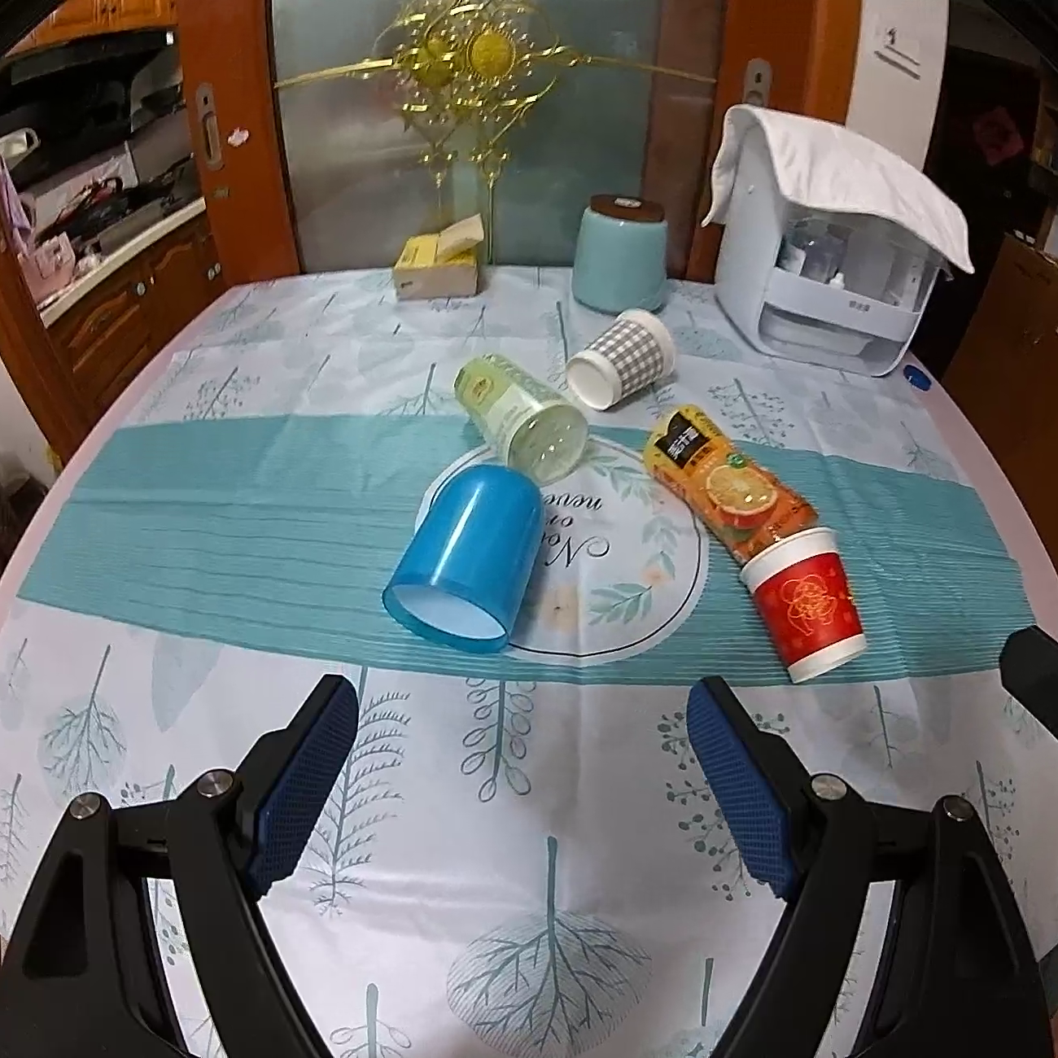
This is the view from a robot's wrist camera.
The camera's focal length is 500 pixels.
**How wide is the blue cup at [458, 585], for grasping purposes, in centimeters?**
My estimate is 6.7 centimeters.

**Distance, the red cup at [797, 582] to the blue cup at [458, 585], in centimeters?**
I get 19.0 centimeters.

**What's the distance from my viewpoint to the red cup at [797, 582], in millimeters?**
Roughly 255 millimeters.

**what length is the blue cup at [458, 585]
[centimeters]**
Approximately 11.0 centimeters.

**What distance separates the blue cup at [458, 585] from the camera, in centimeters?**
Roughly 24.5 centimeters from the viewpoint.

